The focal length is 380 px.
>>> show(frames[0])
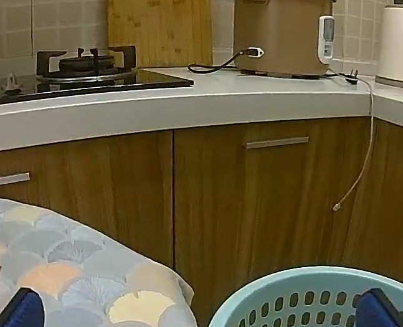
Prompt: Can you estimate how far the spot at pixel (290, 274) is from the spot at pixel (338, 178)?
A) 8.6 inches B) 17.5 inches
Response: B)

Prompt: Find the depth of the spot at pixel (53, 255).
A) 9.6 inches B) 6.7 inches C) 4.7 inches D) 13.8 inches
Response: D)

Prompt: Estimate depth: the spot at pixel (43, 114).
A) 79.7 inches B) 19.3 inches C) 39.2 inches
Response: B)

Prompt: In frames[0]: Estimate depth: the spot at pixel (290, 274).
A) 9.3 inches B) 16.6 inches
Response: B)

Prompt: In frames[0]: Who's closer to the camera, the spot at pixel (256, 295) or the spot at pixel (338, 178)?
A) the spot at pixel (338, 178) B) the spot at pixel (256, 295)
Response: B)

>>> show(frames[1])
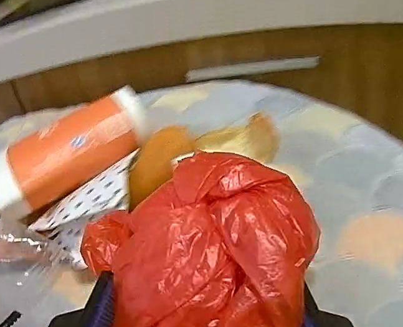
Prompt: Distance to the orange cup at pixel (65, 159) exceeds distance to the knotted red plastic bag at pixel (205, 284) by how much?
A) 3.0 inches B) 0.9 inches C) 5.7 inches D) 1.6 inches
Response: C)

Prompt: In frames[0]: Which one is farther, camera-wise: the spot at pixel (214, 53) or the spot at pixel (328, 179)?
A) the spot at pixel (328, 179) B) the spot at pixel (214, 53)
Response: B)

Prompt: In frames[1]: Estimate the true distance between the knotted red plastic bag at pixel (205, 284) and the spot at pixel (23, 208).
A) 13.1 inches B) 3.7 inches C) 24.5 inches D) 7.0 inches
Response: D)

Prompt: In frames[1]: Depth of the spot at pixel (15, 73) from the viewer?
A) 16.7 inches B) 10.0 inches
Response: A)

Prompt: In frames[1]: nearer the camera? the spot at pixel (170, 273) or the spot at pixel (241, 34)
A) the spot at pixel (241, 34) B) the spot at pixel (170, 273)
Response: B)

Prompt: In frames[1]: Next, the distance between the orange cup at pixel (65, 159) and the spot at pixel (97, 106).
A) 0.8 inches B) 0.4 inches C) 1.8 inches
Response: C)

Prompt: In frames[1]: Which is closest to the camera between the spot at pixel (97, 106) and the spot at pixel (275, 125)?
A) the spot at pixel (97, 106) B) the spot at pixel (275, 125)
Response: A)

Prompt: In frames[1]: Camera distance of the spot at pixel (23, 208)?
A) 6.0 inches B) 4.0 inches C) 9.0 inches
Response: C)

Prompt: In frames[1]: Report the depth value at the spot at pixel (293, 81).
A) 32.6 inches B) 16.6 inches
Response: B)

